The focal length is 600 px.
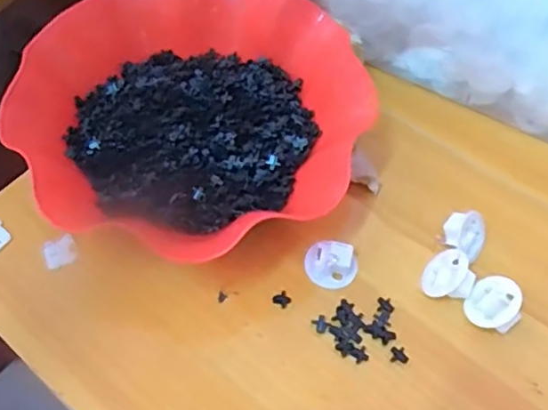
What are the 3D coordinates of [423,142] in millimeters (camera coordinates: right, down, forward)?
(108, -46, 445)

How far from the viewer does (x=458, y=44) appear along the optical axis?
41.7 centimetres

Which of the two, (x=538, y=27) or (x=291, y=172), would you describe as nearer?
(x=291, y=172)

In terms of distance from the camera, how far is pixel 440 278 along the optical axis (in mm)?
378

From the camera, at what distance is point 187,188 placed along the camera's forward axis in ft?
1.268

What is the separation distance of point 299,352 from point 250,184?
106 mm

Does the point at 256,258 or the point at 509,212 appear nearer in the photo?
the point at 256,258

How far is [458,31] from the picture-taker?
41.3 centimetres

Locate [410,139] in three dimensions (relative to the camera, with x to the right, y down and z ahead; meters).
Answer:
(0.098, -0.048, 0.442)

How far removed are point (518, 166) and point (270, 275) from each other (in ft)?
0.671

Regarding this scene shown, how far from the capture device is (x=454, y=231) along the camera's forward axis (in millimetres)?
383

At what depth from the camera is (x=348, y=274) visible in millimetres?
379

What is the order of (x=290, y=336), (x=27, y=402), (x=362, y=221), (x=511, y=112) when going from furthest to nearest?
(x=27, y=402) → (x=511, y=112) → (x=362, y=221) → (x=290, y=336)

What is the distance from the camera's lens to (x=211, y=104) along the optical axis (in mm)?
410

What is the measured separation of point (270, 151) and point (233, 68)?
2.84 inches

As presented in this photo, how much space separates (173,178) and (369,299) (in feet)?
0.468

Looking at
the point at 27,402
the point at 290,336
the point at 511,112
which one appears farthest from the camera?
the point at 27,402

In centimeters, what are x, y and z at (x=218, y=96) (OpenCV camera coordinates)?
(-3.8, -7.5, 41.0)

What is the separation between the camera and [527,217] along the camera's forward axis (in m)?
0.436

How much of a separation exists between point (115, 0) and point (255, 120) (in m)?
0.127

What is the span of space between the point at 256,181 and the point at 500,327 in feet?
0.540

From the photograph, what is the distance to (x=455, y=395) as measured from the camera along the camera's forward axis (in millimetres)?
352
